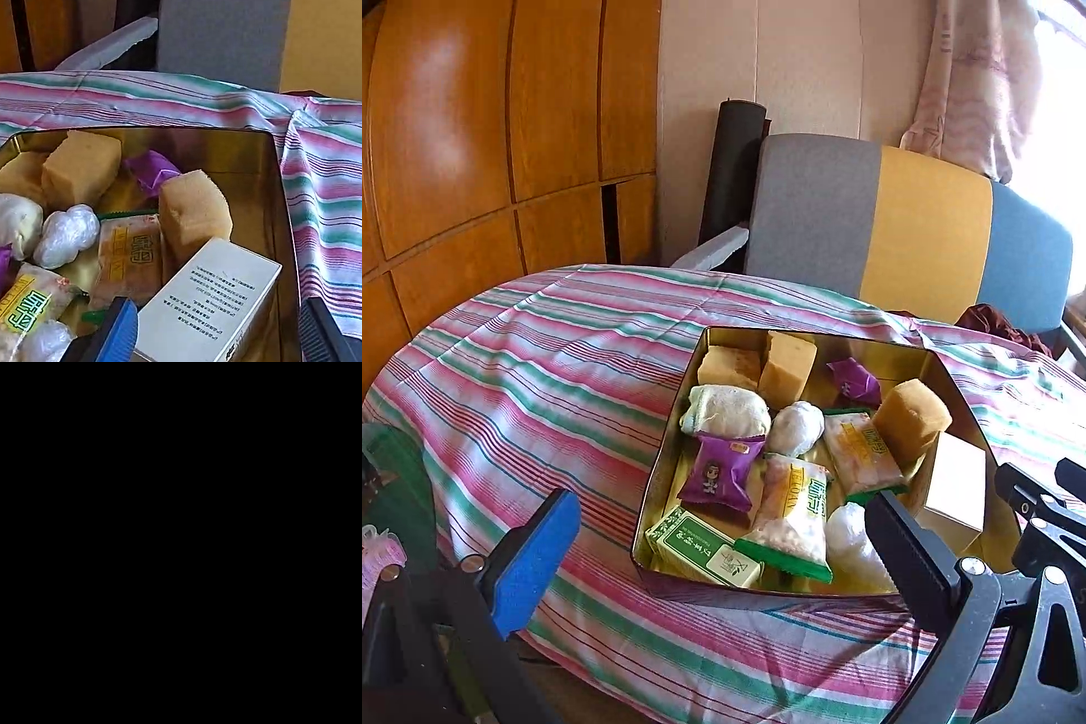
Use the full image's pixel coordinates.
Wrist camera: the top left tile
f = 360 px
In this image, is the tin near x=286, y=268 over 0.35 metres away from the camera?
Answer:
no
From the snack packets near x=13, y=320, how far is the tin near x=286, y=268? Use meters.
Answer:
0.180 metres
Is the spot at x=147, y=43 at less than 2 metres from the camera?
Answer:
yes
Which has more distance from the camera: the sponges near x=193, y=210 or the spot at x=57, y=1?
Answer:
the spot at x=57, y=1
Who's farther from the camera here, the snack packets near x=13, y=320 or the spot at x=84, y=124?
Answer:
the spot at x=84, y=124
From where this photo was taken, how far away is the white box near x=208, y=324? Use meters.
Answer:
0.176 metres
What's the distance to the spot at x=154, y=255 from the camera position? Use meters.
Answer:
0.261 metres
